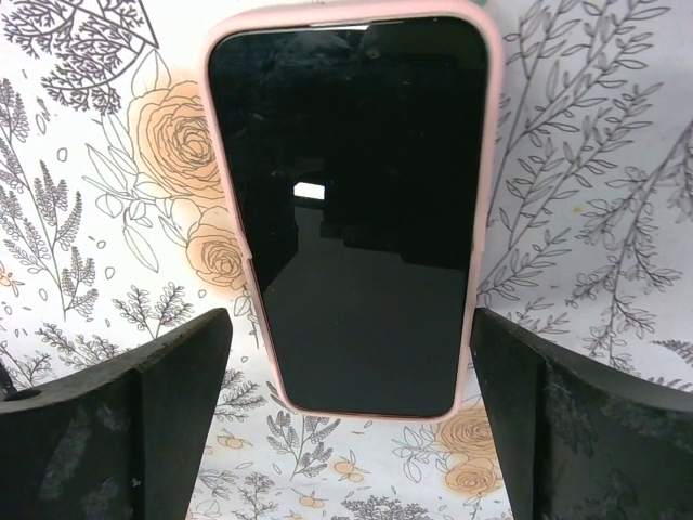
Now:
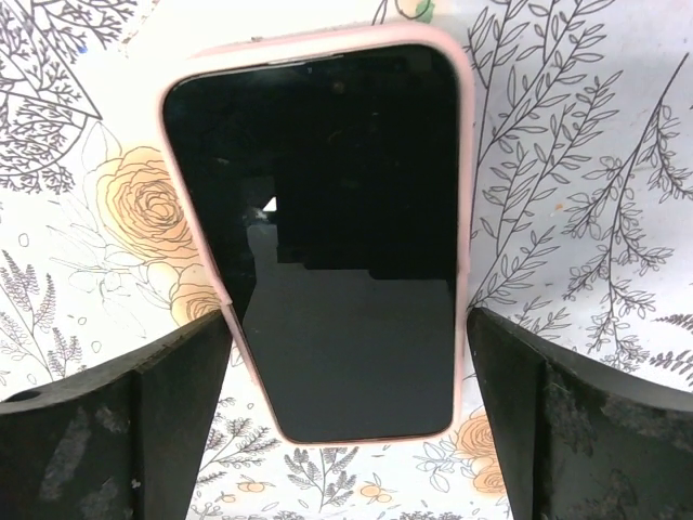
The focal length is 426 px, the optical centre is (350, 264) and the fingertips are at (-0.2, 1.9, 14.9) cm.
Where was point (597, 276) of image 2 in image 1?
[602, 287]
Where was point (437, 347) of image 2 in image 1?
[446, 328]
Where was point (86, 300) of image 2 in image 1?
[108, 224]
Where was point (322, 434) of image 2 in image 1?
[324, 404]
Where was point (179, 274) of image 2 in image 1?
[201, 214]
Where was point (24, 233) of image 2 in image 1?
[64, 148]
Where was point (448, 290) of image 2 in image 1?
[462, 274]
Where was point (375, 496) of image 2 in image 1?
[347, 474]
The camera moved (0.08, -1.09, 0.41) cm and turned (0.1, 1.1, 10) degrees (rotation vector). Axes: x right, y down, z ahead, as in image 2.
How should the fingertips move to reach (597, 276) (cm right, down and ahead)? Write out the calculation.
In image 1: (602, 287)
Lens distortion: small
Corrected for the turn = (602, 287) rotated by (-0.1, -1.1, -10) degrees = (591, 245)
Disparity in y = 245 - 276 = -31 px
Pixels from centre = 245 - 264 = -19 px
Depth = (focal length * move down - pixels from centre * move ahead) / disparity = (426 * (-1.09) - (-19) * 0.41) / (-31) = (-464.34 - (-7.79)) / (-31) = -456.55 / (-31) = 14.7 cm
Right of the camera = (x - centre x) * depth / focal length = (597 - 350) * 14.7 / 426 = 8.5 cm
Down from the camera = (y - centre y) * depth / focal length = (276 - 264) * 14.7 / 426 = 0.4 cm
From the fingertips = (right, down, depth) - fingertips = (8.5, 0.4, 14.7) - (-0.2, 1.9, 14.9) = (8.7, -1.5, -0.2) cm
Would the fingertips close on that exact spot? no
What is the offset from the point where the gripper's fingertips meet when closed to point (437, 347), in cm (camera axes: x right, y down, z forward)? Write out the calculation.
In image 1: (446, 328)
Lens distortion: small
Corrected for the turn = (446, 328) rotated by (-0.1, -1.1, -10) degrees = (447, 312)
Disparity in y = 312 - 347 = -35 px
Pixels from centre = 312 - 264 = 48 px
Depth = (focal length * move down - pixels from centre * move ahead) / disparity = (426 * (-1.09) - 48 * 0.41) / (-35) = (-464.34 - 19.68) / (-35) = -484.02 / (-35) = 13.8 cm
Right of the camera = (x - centre x) * depth / focal length = (437 - 350) * 13.8 / 426 = 2.8 cm
Down from the camera = (y - centre y) * depth / focal length = (347 - 264) * 13.8 / 426 = 2.7 cm
From the fingertips = (right, down, depth) - fingertips = (2.8, 2.7, 13.8) - (-0.2, 1.9, 14.9) = (3.0, 0.8, -1.1) cm
Would the fingertips close on that exact spot? maybe
